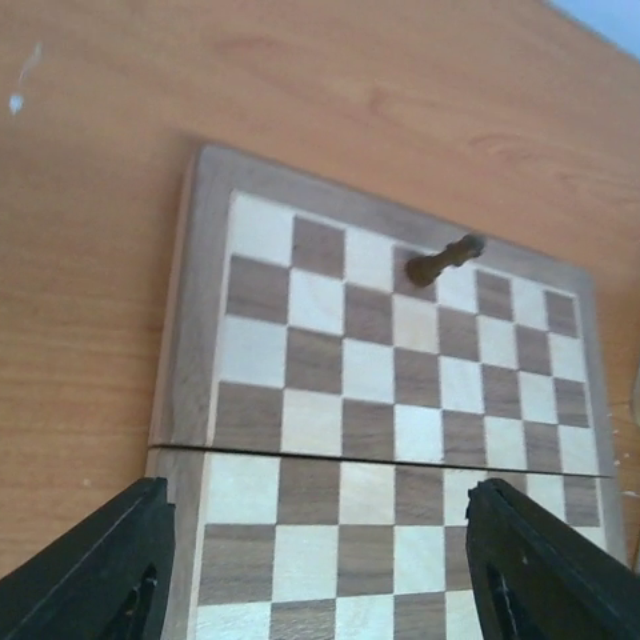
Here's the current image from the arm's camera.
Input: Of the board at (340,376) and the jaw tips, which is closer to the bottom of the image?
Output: the jaw tips
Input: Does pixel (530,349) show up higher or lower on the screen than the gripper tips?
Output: higher
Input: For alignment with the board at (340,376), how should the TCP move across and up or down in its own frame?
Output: 10 mm right and 59 mm down
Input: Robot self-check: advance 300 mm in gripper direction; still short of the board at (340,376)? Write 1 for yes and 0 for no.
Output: 0
